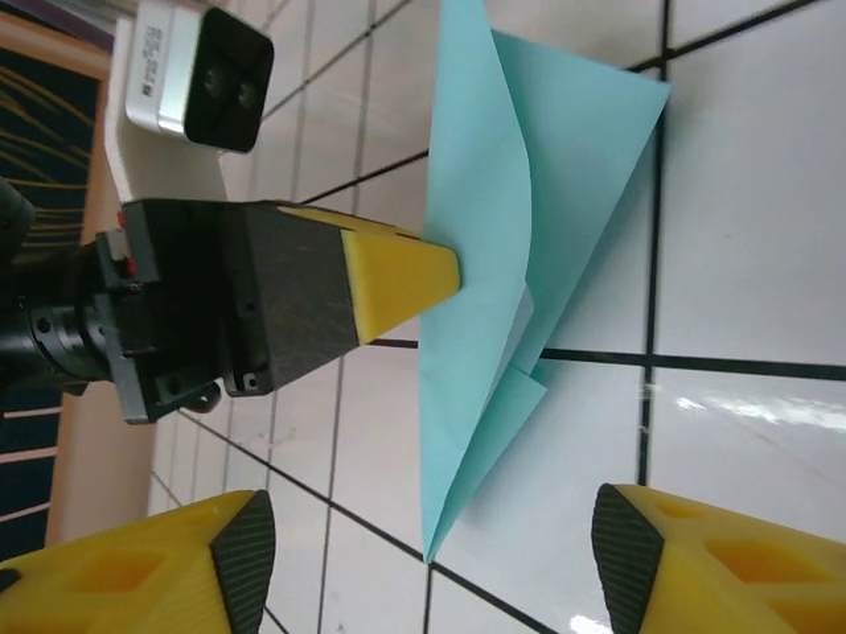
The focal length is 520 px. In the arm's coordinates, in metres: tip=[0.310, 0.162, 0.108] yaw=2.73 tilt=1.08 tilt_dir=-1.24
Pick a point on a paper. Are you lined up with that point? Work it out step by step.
Paper: pixel (484, 252)
Where the gripper would land if lowered vertically: (697, 486)
Error right in the picture ≈ -0.034 m
Error up in the picture ≈ 0.073 m
Picture right, in the arm's axes = (cos(yaw), sin(yaw)) = (cos(2.73), sin(2.73)) = (-0.916, 0.400)
Picture up, in the arm's axes = (-sin(yaw), cos(yaw)) = (-0.400, -0.916)
Move = error right · picture right + error up · picture up = -0.034 · (-0.916, 0.400) + 0.073 · (-0.400, -0.916) = (0.002, -0.080) m
Target = tip + move = (0.310, 0.162) + (0.002, -0.080) = (0.312, 0.082) m
Length of the move = √(0.002² + (-0.080)²) = 0.080 m
Lined up (within 0.02 m)? 0.080 ≥ 0.02, so no
